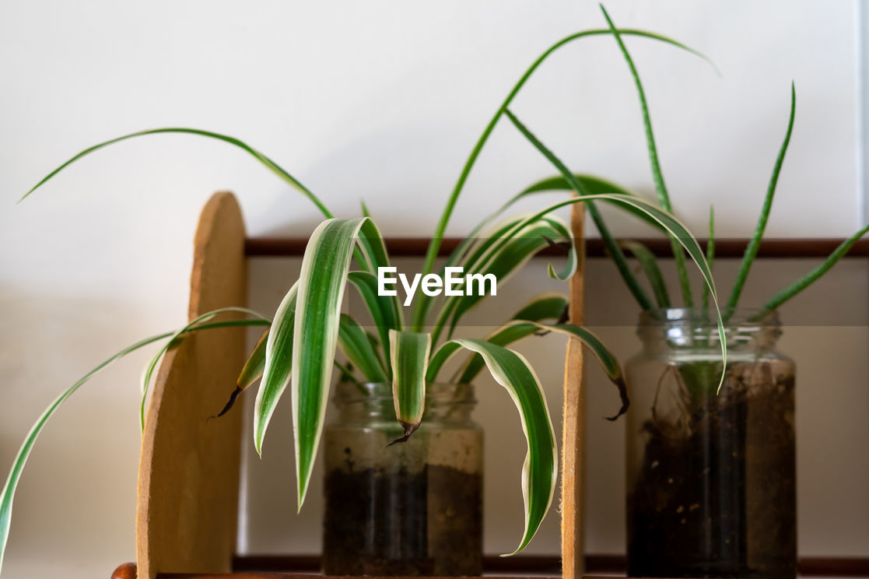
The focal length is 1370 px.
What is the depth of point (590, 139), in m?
0.663
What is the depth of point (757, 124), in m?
0.660
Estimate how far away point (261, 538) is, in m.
0.640
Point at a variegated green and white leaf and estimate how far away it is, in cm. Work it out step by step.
Pixel: (194, 132)
Endpoints: (48, 174), (326, 207)
Size in the image = √((326 - 48)² + (207 - 174)²) = 280 px
Actual size ≈ 11.7 cm
Depth = focal length × actual size / size in the image = 1370 × 11.7 / 280 = 57.2 cm
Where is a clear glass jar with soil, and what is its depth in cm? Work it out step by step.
Pixel: (711, 449)
Endpoints: (707, 314), (713, 577)
Size in the image = √((713 - 707)² + (577 - 314)²) = 263 px
Actual size ≈ 10.9 cm
Depth = focal length × actual size / size in the image = 1370 × 10.9 / 263 = 56.8 cm
